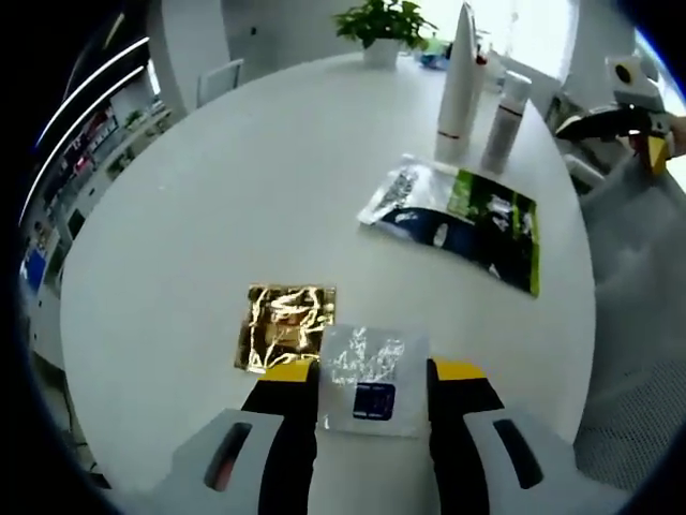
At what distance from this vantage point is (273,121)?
0.32 m

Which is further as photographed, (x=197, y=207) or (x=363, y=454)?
(x=197, y=207)

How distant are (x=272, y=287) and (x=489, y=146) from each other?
0.26m

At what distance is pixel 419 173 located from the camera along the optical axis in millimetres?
213

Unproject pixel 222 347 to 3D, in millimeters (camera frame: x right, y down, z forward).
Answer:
(-100, 58, 129)

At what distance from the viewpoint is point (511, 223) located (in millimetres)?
175

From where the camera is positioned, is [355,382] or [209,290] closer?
[355,382]

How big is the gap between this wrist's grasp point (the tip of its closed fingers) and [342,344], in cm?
1.3

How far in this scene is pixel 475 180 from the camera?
20.5 cm

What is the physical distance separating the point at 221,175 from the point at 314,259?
0.20m

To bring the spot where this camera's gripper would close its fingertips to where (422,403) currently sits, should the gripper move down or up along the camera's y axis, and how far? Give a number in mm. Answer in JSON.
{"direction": "down", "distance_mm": 30}

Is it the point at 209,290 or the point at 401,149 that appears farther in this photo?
the point at 401,149

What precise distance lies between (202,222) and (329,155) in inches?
6.39

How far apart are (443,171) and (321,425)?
0.24 m

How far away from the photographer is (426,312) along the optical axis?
141 millimetres

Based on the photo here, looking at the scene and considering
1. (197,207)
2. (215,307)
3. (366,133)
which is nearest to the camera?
(215,307)

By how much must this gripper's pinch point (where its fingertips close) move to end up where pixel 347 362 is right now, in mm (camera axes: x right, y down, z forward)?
(-8, 8, 1)

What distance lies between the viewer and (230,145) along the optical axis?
287mm

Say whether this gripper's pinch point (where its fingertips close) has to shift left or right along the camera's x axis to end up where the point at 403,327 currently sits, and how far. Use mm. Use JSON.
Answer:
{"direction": "right", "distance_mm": 27}

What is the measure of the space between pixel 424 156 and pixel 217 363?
28.3cm

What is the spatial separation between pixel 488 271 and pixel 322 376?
5.39 inches

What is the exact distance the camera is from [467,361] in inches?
4.83

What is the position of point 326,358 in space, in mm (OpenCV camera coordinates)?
(-23, 57, 126)

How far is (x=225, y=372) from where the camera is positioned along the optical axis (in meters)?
0.12

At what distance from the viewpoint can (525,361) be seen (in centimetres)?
11.7

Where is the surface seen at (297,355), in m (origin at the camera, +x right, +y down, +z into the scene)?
(-0.042, 0.057, 0.128)

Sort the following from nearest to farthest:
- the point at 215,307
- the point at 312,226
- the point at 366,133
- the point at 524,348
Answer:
the point at 524,348 → the point at 215,307 → the point at 312,226 → the point at 366,133
